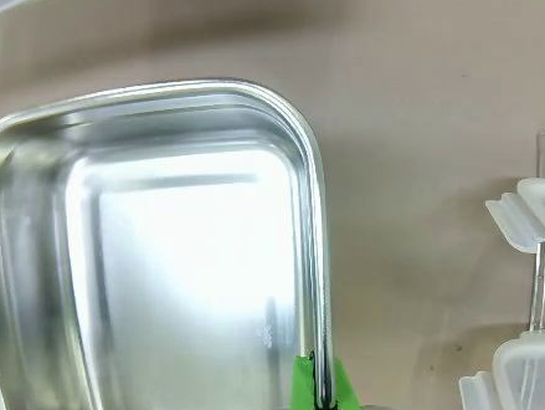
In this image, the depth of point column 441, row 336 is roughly 31.2 centimetres.
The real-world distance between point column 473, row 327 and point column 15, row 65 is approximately 47.1 centimetres.
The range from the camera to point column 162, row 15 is 35.3 centimetres.
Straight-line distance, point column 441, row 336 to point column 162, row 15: 34.4 centimetres.
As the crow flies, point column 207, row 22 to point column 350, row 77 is 12.5 centimetres.
